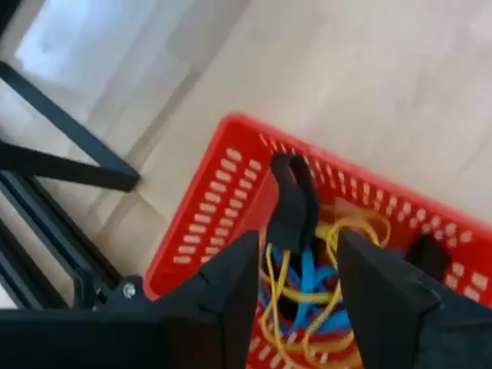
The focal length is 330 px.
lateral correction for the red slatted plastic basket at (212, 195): left
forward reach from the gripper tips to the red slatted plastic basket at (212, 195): 3in
